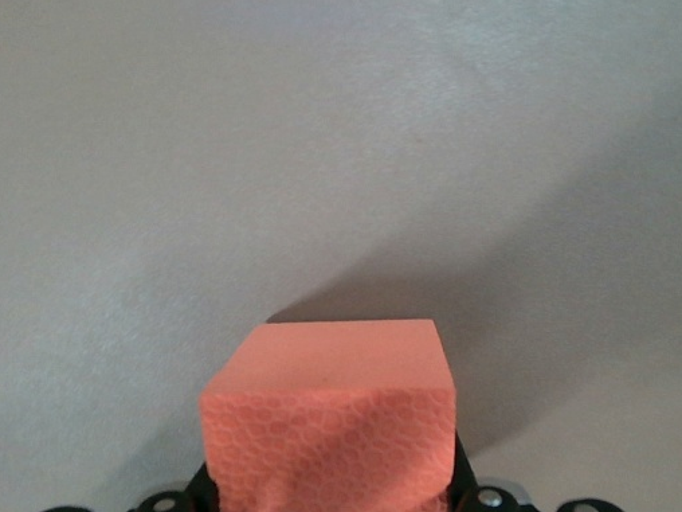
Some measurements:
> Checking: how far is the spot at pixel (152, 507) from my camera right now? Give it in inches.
4.5 inches from the camera.
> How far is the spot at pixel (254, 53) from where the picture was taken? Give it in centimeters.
Roughly 17.2 centimeters.
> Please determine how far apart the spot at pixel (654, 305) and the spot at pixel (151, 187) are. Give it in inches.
approx 7.0 inches
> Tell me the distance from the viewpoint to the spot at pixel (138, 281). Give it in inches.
It's about 7.4 inches away.
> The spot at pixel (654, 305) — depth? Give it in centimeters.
Roughly 16.9 centimeters.
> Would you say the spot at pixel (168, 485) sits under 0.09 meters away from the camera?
no
